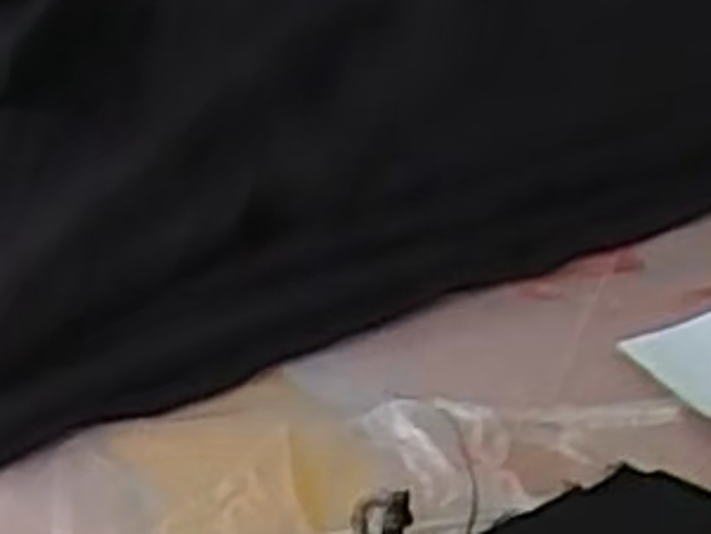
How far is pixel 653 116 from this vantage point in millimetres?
528

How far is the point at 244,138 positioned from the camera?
534 millimetres

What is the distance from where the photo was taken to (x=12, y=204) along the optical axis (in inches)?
20.80

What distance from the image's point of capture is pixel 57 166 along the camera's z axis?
539mm

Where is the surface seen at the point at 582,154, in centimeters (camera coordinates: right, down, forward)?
(7.7, -3.8, 51.4)

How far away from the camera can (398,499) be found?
1.350 feet

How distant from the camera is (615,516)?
16.14 inches

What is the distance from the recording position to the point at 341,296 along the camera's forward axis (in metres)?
0.49

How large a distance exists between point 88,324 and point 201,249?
0.05m

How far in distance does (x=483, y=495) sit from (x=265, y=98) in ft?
0.67

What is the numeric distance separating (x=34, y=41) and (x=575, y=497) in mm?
306

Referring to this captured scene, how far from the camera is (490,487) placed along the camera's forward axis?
42.1 centimetres

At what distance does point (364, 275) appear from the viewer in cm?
49.4

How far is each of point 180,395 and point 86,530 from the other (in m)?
0.06

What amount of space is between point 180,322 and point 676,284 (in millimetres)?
167

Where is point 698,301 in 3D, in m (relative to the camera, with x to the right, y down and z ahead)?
(0.112, 0.012, 0.491)

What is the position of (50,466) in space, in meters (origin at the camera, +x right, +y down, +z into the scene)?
(-0.093, 0.061, 0.439)
